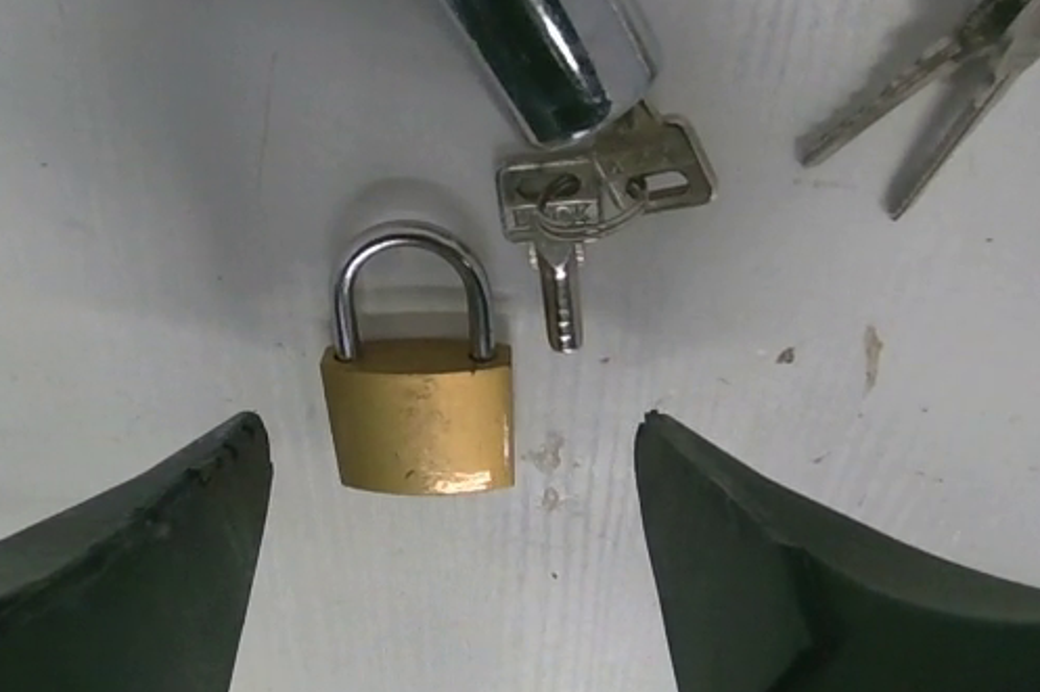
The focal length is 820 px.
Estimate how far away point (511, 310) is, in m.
0.158
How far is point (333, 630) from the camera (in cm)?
21.6
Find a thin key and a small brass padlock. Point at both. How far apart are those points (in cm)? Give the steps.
Thin key: pixel (976, 38), depth ≈ 11.9 cm
Small brass padlock: pixel (419, 408), depth ≈ 15.6 cm
Gap across the image ≈ 10.2 cm
Depth gap = 15.6 − 11.9 = 3.7 cm
Total distance = √(gap across the image² + depth gap²) = √(10.2² + 3.7²) = 10.9 cm
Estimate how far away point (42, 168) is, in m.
0.146
